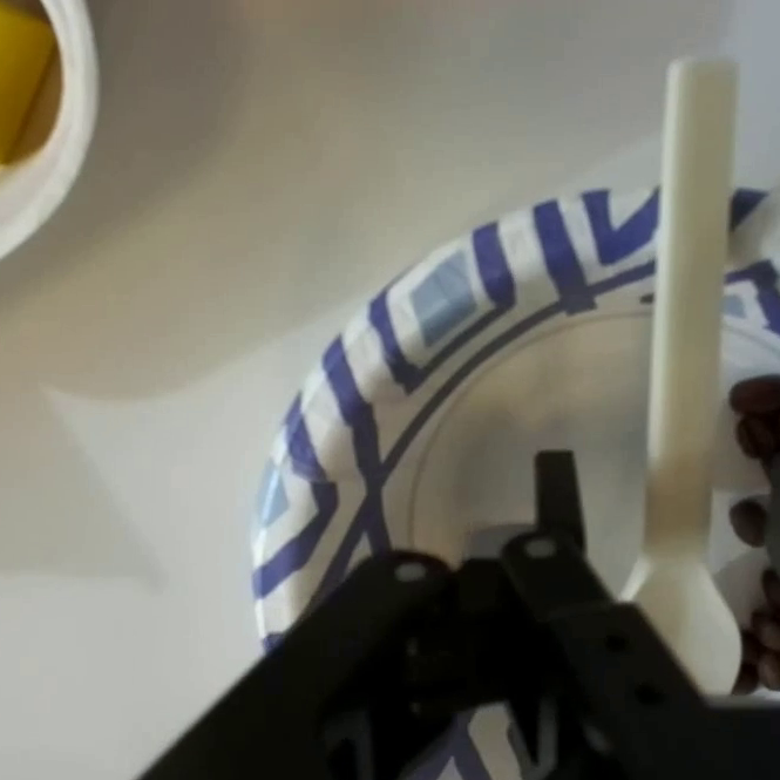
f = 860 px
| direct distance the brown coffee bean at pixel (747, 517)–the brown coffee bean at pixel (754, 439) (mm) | 18 |
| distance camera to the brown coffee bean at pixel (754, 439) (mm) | 183 |
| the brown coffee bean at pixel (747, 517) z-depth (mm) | 188 |
